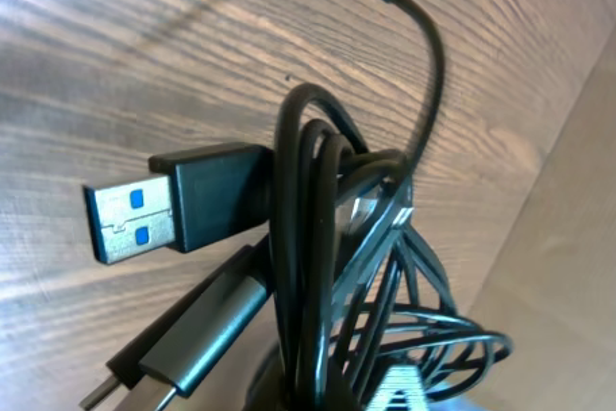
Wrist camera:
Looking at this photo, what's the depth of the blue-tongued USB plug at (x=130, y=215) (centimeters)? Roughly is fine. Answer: about 9 cm
